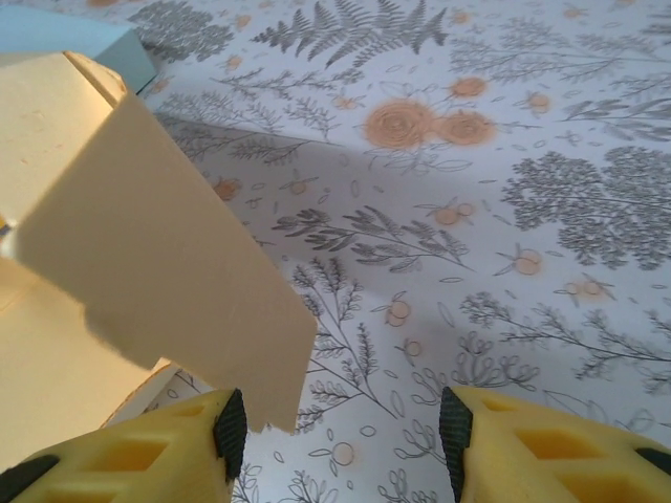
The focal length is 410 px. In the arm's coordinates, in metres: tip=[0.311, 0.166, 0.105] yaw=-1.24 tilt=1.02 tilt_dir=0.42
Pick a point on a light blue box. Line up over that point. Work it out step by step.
Light blue box: at (28, 30)
Going straight down, the gripper lands at: (375, 454)
Offset right in the image ≈ -0.244 m
Offset up in the image ≈ 0.297 m
Image right, in the arm's axes = (cos(yaw), sin(yaw)) = (cos(-1.24), sin(-1.24)) = (0.325, -0.946)
Image up, in the arm's axes = (-sin(yaw), cos(yaw)) = (0.946, 0.325)
Move = offset right × image right + offset up × image up = -0.244 × (0.325, -0.946) + 0.297 × (0.946, 0.325) = (0.202, 0.327) m
Goal = tip + move = (0.311, 0.166) + (0.202, 0.327) = (0.513, 0.493) m
Length of the move = √(0.202² + 0.327²) = 0.384 m
Lined up before moving (within 0.02 m)? 0.384 ≥ 0.02, so no
